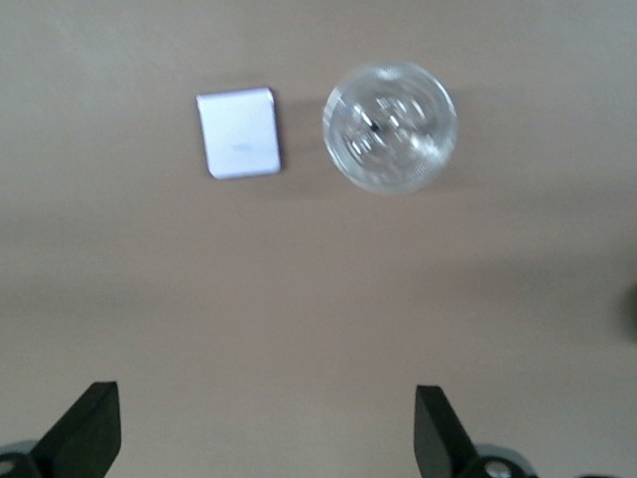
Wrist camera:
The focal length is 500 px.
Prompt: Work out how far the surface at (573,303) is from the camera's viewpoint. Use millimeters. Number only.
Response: 564

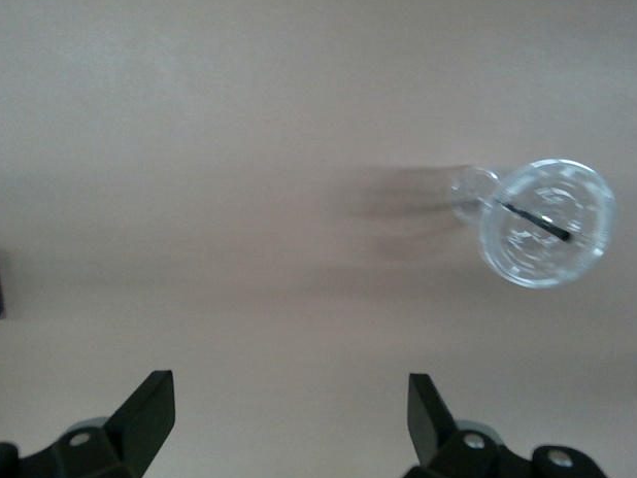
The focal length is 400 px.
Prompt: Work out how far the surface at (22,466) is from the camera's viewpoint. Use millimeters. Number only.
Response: 103

